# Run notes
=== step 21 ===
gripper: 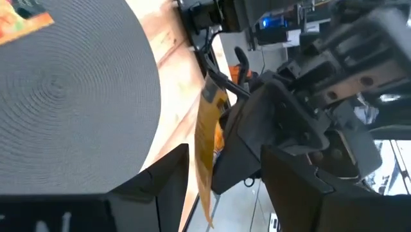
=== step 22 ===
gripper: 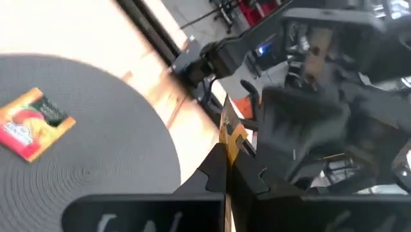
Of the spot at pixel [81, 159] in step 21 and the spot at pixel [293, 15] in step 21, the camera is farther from the spot at pixel [293, 15] in step 21.
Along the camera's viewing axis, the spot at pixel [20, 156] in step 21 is 8.7 inches out.
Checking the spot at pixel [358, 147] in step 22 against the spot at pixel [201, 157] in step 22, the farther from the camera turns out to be the spot at pixel [201, 157] in step 22.
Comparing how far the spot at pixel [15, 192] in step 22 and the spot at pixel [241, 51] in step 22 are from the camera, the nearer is the spot at pixel [15, 192] in step 22.
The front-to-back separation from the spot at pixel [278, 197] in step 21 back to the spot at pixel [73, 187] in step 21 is 7.2 inches.
